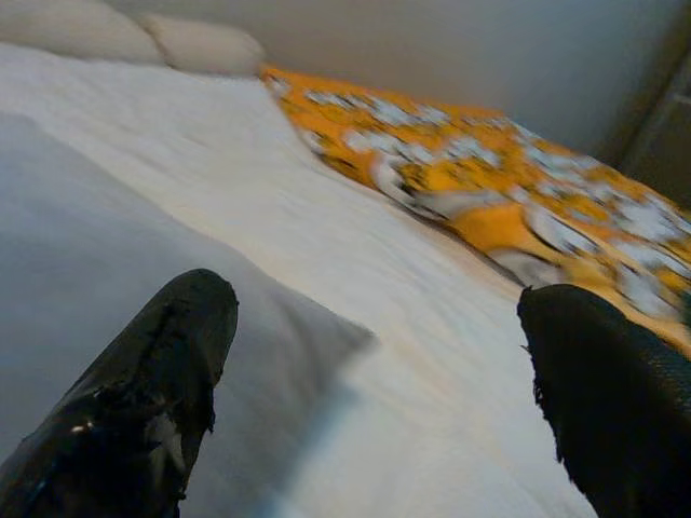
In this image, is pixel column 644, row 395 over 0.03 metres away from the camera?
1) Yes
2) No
1)
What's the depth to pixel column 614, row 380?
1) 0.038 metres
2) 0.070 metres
2)
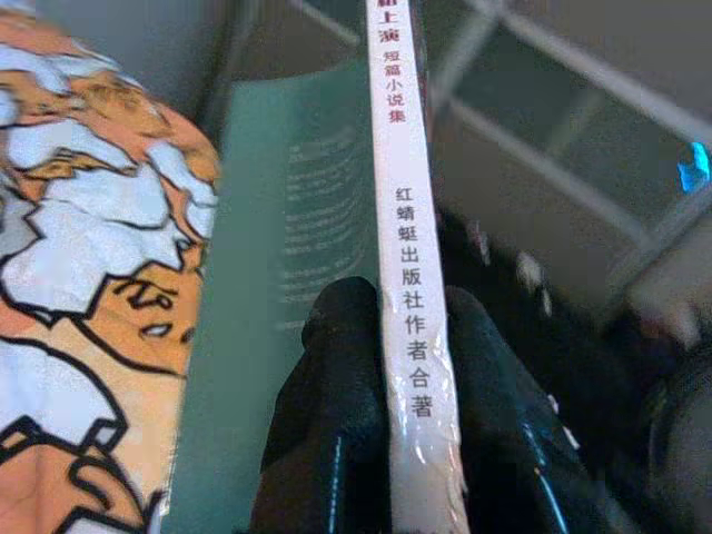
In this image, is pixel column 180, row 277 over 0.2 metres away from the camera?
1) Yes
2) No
1)
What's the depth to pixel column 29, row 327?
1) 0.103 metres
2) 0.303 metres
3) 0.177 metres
2)
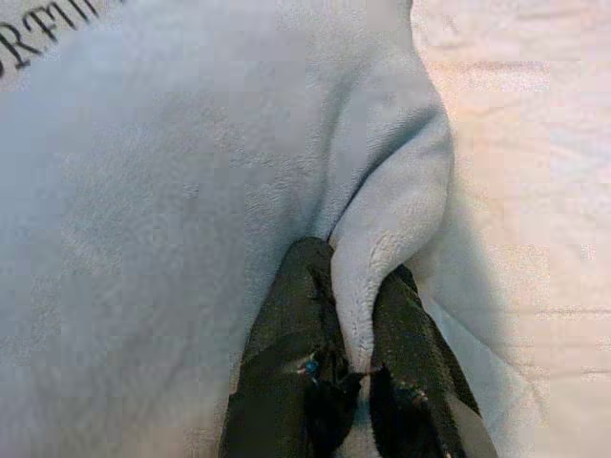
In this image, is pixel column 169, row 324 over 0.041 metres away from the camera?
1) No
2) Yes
2)
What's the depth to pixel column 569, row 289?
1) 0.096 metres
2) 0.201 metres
2)
